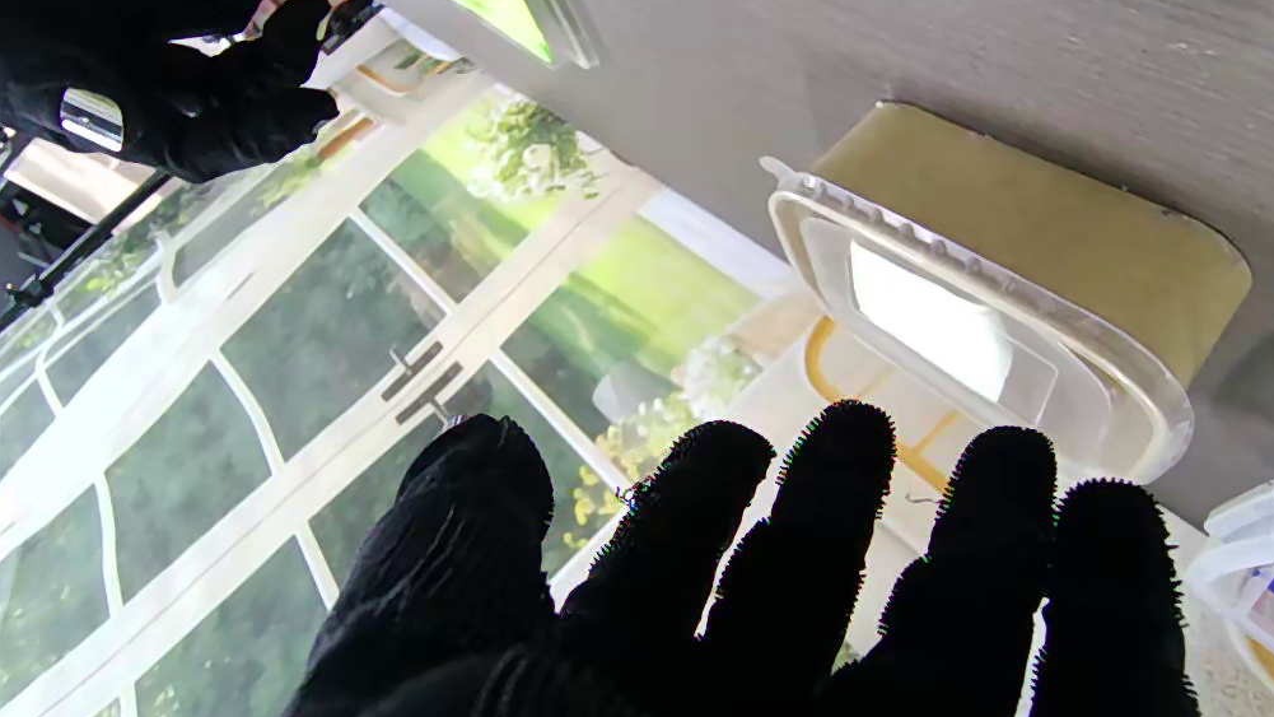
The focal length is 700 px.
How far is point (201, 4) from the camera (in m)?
0.238
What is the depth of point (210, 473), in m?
0.650
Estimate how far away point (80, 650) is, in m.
0.592
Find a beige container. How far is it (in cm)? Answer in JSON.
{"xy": [1044, 292], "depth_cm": 21.1}
